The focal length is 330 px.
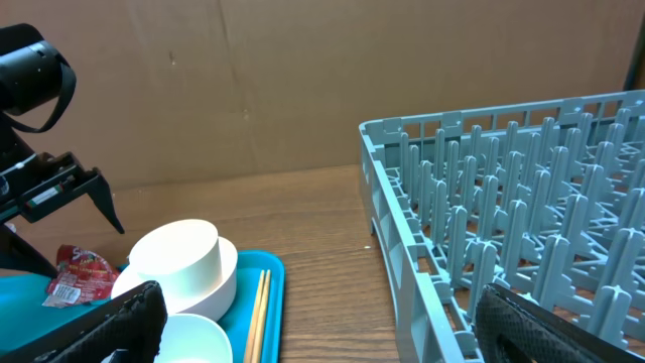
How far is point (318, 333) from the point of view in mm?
299

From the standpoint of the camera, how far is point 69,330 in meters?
0.065

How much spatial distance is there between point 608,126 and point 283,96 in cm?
54.0

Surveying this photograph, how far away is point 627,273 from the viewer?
0.765 feet

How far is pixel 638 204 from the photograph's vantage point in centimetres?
28.1

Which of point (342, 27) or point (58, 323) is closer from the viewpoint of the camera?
point (58, 323)

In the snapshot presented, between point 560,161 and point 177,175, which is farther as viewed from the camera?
point 177,175

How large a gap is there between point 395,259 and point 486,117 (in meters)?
0.360

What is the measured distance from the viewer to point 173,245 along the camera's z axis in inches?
11.65

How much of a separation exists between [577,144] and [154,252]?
1.887 ft

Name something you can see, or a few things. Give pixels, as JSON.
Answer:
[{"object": "rack", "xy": [524, 202]}]

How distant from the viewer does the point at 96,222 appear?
55.1 cm

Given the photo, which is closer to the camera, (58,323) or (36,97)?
(36,97)

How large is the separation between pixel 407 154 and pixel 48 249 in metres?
0.565

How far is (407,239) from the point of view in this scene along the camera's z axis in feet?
0.795

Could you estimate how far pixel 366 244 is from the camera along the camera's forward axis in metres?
0.410

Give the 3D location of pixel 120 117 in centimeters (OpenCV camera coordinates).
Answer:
(-36.7, -11.6, 59.9)

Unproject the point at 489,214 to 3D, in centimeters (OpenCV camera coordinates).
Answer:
(18.6, 3.7, 35.7)
